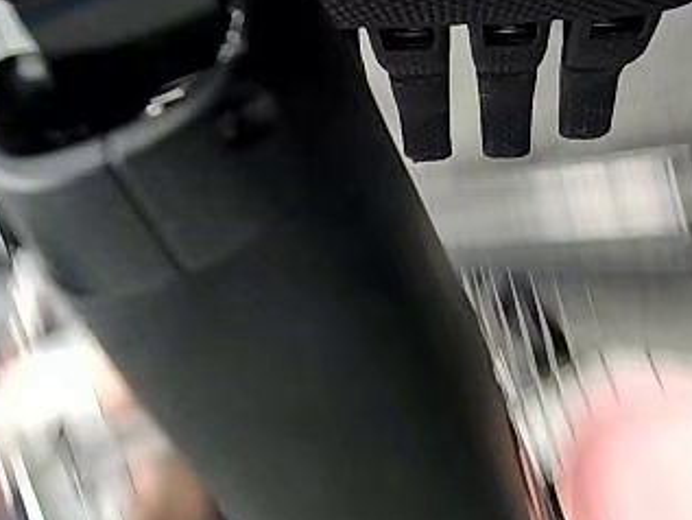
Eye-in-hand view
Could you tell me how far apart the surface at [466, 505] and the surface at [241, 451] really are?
0.027 meters
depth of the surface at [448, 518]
0.077 meters
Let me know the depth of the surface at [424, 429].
0.071 meters
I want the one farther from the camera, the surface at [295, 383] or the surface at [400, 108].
The surface at [400, 108]
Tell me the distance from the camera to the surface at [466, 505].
0.078 meters
